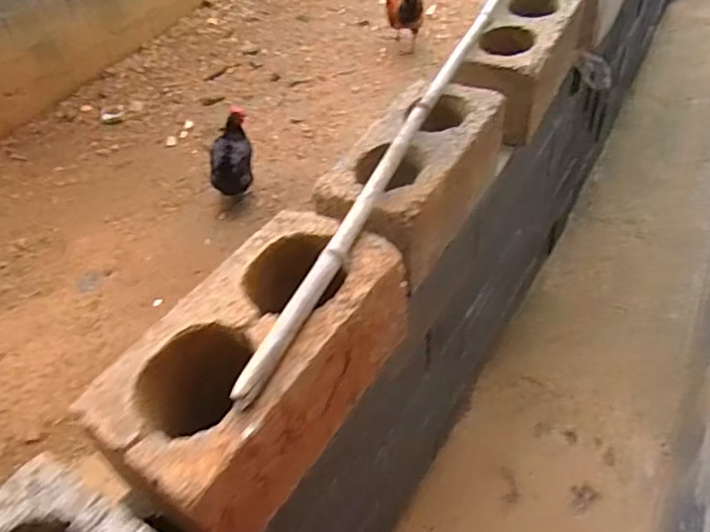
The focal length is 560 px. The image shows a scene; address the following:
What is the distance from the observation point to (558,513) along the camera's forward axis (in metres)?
1.382

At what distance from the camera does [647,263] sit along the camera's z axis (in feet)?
6.365

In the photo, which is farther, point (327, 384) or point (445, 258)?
point (445, 258)

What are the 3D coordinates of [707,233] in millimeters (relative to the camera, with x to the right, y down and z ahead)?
(1201, -109, 1998)

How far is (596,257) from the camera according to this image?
6.441 feet

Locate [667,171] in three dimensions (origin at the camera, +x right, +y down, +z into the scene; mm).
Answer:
(1187, -357, 2222)

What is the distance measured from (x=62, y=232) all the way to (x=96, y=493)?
2.410 metres

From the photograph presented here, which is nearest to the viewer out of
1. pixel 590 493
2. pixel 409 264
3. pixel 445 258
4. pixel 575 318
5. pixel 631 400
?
pixel 409 264

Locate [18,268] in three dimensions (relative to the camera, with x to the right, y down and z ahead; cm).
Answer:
(-151.2, 1.0, 244.9)

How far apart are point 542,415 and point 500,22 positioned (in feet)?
3.374

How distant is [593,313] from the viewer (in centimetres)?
178.3

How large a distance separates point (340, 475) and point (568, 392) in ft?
3.322

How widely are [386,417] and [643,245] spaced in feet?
4.752

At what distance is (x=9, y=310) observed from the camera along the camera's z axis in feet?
7.371

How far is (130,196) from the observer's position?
2.709 meters

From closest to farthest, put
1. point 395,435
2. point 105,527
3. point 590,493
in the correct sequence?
1. point 105,527
2. point 395,435
3. point 590,493

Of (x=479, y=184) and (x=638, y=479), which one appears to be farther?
(x=638, y=479)

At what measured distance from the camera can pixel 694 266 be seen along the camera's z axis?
1906 mm

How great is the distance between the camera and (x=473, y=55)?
0.998 metres

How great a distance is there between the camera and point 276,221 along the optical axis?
2.393 ft

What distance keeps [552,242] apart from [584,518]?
35.16 inches

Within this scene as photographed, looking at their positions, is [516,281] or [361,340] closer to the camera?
[361,340]

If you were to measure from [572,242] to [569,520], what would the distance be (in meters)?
0.970
